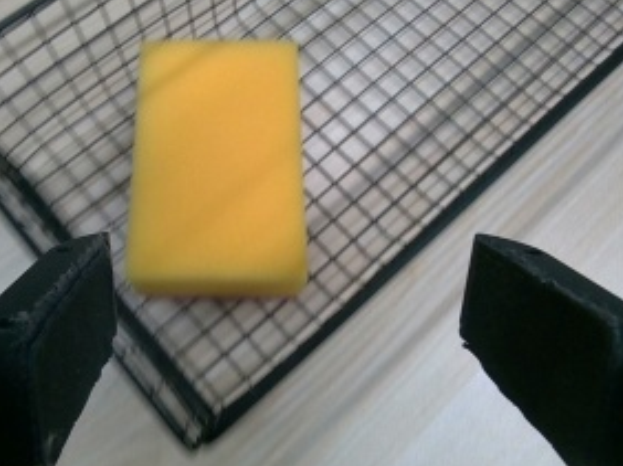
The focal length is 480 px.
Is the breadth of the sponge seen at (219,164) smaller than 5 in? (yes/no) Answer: yes
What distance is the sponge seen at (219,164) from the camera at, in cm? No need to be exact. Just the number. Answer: 19
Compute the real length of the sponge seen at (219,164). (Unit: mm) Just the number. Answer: 109
